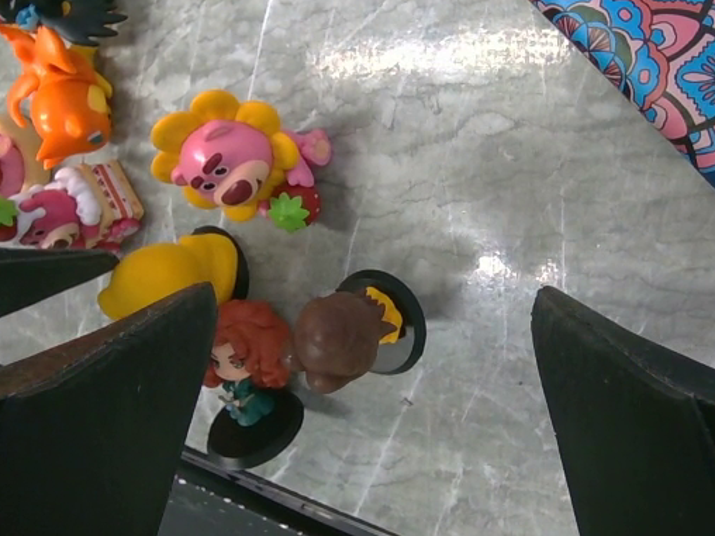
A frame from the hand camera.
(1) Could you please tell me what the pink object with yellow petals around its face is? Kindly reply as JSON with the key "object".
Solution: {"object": "toy bear figurine"}
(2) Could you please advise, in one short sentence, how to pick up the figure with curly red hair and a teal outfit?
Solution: Please grip it gently around the body and lift it slowly, taking care not to knock its neighbours.
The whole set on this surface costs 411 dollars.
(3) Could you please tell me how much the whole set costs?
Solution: 411 dollars
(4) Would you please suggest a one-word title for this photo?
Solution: Figurines
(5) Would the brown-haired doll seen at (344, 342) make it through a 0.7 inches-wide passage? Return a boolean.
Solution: False
